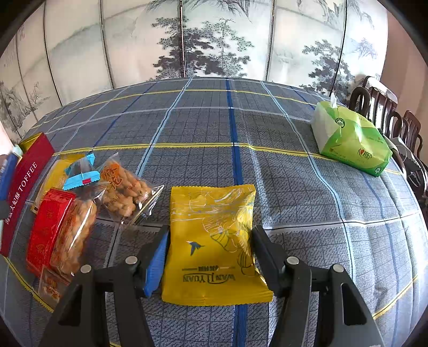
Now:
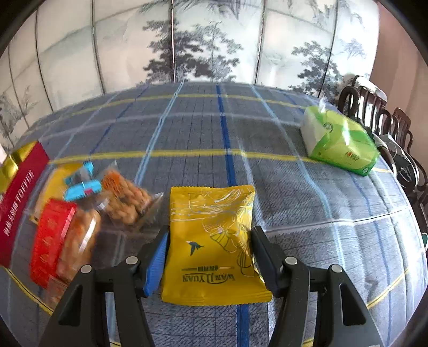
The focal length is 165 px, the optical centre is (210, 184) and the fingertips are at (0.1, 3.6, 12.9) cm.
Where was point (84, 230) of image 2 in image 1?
[79, 221]
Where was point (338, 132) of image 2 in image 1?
[351, 128]
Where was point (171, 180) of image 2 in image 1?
[173, 173]
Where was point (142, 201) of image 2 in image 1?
[141, 193]
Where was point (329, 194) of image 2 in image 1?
[340, 192]
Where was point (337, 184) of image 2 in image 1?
[349, 182]
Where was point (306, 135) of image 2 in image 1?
[317, 131]
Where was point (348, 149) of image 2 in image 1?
[360, 146]
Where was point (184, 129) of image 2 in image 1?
[191, 122]
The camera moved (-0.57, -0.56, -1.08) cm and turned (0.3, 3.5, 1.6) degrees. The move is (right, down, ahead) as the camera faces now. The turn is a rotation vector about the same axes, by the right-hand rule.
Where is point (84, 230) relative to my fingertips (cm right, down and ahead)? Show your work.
Same point in image 1: (79, 221)
Lens distortion: too large to triangulate
Depth by eye ≈ 10.1 cm
Right of the camera ≈ -10.3 cm
Down from the camera ≈ 3.8 cm
Offset = (right, down, depth) − fingertips = (-10.3, 3.8, 10.1) − (0.1, 3.6, 12.9) = (-10.4, 0.2, -2.8) cm
If I closed now, would that point be between the fingertips? no
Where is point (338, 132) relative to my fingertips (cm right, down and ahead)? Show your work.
Same point in image 1: (351, 128)
Lens distortion: too large to triangulate
Depth by eye ≈ 16.9 cm
Right of the camera ≈ 17.8 cm
Down from the camera ≈ -7.2 cm
Offset = (right, down, depth) − fingertips = (17.8, -7.2, 16.9) − (0.1, 3.6, 12.9) = (17.7, -10.8, 4.0) cm
If I closed now, would that point be between the fingertips? no
